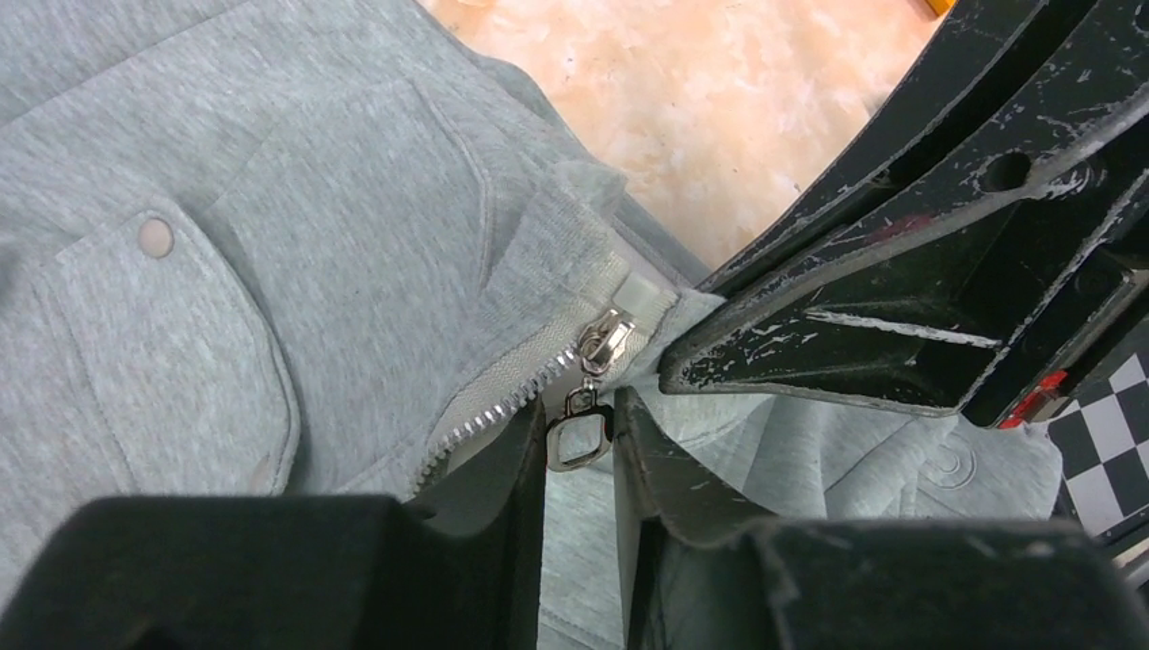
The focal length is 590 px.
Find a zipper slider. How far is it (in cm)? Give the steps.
Location: (604, 337)
Endpoints: (573, 469), (602, 316)
Size in the image = sqrt((602 - 573)^2 + (469 - 316)^2) = 156 px
Physical size ≈ 3.7 cm
Depth = focal length * physical size / size in the image = 590 * 3.7 / 156 = 14.0 cm
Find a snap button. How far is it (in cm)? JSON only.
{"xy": [157, 237], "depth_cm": 22.9}
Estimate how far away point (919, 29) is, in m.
0.429
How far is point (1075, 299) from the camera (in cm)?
12.7
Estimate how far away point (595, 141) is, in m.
0.327
